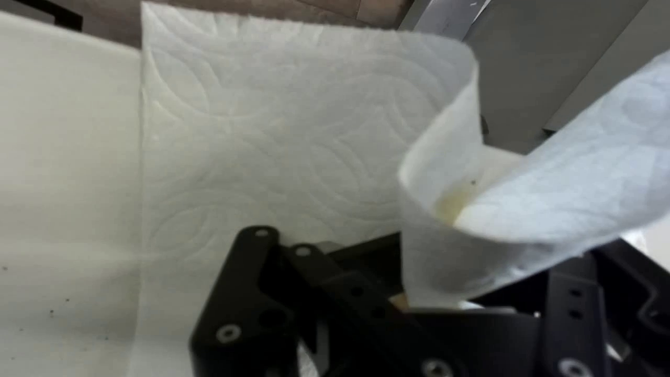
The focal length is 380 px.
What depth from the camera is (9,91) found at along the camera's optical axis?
0.12 meters

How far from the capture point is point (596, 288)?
97 millimetres

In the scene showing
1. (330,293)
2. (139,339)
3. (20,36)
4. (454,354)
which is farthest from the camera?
(139,339)

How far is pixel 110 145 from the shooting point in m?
0.13

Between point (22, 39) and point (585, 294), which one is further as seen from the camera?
point (22, 39)

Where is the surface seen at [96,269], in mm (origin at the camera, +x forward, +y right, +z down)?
(140, -88, 29)

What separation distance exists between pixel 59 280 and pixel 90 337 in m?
0.03

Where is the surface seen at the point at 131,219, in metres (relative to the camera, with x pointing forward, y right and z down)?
(0.140, -0.075, 0.011)

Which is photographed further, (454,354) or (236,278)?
(236,278)

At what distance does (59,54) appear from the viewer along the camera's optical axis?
125 mm

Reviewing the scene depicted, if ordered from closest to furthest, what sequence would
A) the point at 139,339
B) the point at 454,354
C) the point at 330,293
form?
the point at 454,354 < the point at 330,293 < the point at 139,339

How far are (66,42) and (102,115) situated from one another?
2.5 cm

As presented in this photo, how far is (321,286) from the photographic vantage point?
0.337ft

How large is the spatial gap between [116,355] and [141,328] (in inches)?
0.50

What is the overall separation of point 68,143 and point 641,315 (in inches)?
6.91

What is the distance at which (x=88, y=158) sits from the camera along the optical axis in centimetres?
13.3

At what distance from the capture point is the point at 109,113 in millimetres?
132

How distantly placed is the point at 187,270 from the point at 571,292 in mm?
128

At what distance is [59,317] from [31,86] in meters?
0.08

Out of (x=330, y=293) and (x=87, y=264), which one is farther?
(x=87, y=264)

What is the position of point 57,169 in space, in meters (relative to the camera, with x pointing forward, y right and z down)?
(0.132, -0.096, -0.007)

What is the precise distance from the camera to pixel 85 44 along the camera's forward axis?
0.13 m

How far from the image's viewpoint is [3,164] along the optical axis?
129mm
